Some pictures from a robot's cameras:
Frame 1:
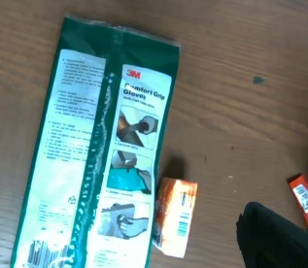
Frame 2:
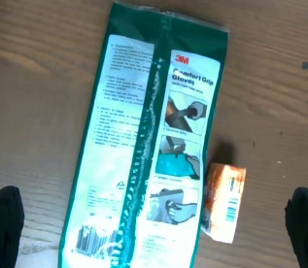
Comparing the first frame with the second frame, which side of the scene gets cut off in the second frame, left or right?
Right
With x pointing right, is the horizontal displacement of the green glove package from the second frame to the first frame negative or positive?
Negative
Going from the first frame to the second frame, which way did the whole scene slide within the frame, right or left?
Right
